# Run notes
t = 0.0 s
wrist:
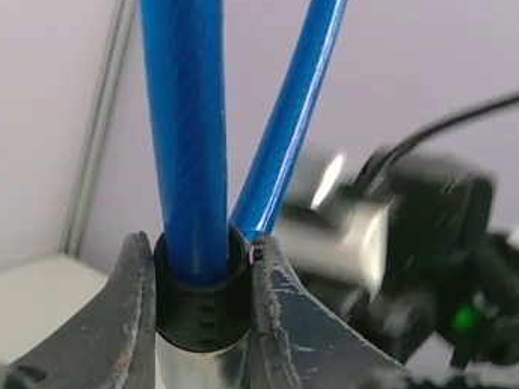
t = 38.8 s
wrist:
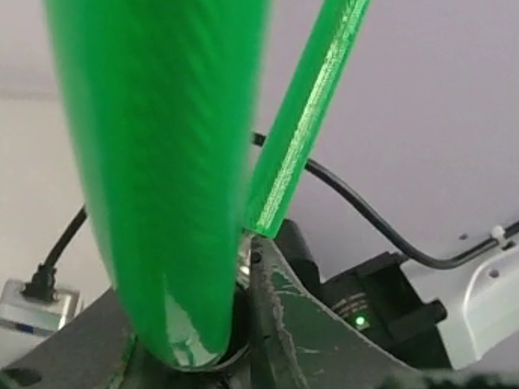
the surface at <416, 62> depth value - 90.7 centimetres.
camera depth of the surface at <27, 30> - 84.8 centimetres.
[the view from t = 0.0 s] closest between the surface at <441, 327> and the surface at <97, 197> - The surface at <441, 327>.
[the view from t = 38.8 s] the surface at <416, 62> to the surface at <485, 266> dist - 57.8 centimetres.
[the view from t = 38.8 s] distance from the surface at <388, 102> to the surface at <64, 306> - 66.8 centimetres.
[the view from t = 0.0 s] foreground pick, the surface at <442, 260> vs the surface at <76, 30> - The surface at <442, 260>.
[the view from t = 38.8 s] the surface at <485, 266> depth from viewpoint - 38.2 centimetres.
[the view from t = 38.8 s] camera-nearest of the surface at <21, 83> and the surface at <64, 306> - The surface at <64, 306>.
